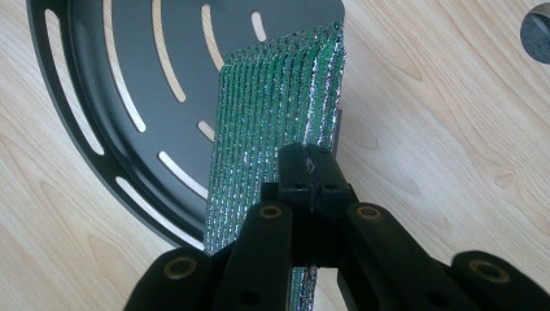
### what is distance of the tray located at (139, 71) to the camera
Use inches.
I'd say 8.9 inches.

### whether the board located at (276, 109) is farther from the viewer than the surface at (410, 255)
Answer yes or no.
yes

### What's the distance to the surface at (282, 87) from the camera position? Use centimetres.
Roughly 13.0 centimetres from the viewpoint.

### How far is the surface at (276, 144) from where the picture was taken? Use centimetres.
It's 13.4 centimetres away.

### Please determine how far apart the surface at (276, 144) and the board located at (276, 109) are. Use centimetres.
About 1.7 centimetres apart.

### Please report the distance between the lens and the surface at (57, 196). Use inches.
Roughly 8.9 inches.

